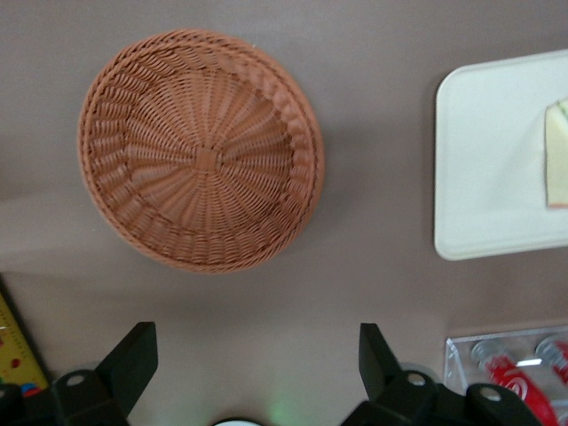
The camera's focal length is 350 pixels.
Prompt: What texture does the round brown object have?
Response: It has a woven, wicker-like texture.

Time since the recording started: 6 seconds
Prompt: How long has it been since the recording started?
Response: 6 seconds

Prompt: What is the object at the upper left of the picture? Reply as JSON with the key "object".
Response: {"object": "round woven basket"}

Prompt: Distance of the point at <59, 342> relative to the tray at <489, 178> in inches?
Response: 28.6

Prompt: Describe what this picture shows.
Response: A grey surface seen from above holds a round woven basket, a white tray with a pale item on it, and a clear container of red bottles or cans, with black gripper fingers at the bottom edge.

